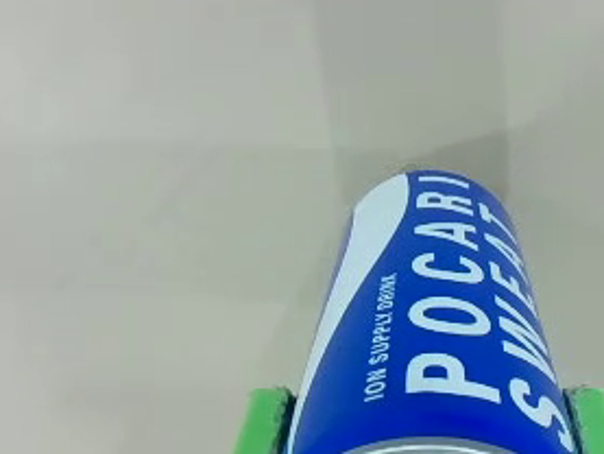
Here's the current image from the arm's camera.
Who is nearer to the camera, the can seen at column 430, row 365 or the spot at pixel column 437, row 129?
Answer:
the can seen at column 430, row 365
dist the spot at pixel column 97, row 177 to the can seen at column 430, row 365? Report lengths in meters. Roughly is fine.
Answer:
0.17 m
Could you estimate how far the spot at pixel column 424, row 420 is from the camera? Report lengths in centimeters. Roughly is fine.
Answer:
10 cm
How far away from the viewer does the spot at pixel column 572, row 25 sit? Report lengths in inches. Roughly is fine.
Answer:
9 in
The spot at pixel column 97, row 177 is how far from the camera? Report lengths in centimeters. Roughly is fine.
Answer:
26 cm
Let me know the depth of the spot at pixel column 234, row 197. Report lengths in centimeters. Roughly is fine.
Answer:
25 cm
